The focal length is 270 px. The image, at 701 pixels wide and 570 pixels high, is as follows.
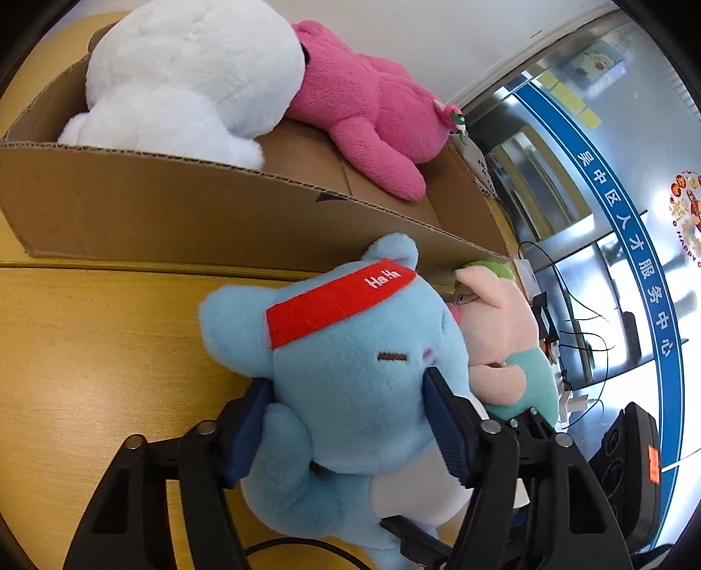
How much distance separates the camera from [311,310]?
10.2cm

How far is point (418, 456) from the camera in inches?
3.95

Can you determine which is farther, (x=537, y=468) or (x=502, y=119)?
(x=502, y=119)

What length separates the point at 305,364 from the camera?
97 millimetres

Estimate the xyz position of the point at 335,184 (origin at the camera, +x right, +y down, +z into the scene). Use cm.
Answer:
(-1.1, -11.5, 24.6)

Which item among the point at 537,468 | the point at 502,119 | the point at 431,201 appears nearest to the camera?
the point at 537,468

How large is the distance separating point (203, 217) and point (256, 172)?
0.115 ft

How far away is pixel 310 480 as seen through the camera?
0.097 metres

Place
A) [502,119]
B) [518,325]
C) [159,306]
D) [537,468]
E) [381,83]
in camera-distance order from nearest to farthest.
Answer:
[537,468], [159,306], [518,325], [381,83], [502,119]

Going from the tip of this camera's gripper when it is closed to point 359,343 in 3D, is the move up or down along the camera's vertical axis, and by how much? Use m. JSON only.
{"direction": "up", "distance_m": 0.020}

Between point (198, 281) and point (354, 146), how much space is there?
0.207 metres

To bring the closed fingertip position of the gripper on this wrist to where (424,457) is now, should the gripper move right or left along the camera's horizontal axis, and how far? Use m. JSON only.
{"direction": "right", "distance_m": 0.034}

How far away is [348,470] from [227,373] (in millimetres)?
85

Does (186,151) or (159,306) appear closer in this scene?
(186,151)

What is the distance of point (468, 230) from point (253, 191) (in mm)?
306

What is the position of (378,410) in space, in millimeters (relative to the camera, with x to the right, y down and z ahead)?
(12, 39, 93)

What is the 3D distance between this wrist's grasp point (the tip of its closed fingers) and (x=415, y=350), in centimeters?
4.2

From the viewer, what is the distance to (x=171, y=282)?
134mm

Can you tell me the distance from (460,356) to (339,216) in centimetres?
9.0

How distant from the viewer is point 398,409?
95 millimetres

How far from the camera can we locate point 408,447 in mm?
95

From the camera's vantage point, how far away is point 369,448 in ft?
0.298

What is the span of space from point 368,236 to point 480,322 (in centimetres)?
10.9

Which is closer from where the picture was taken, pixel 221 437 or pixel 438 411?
pixel 221 437

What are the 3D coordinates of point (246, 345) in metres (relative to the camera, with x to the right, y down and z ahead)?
(-0.040, 0.017, 0.100)

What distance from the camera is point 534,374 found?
6.66 inches

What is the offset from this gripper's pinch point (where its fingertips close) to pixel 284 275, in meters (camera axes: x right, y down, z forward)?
(-0.042, -0.053, 0.049)
